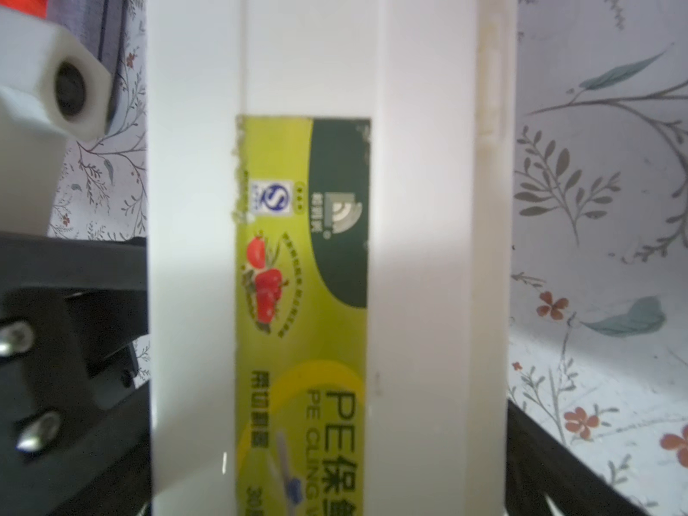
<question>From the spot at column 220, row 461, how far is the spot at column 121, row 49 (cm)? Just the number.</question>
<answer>37</answer>
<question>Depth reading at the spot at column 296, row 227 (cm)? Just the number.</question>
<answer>6</answer>
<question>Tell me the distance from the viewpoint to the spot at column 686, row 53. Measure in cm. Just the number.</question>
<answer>11</answer>
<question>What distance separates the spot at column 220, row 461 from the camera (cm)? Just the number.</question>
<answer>6</answer>
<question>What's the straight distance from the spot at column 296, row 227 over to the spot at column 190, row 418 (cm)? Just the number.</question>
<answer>5</answer>
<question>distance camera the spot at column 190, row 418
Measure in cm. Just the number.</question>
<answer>6</answer>
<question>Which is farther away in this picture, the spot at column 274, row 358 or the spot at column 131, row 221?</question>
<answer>spot at column 131, row 221</answer>
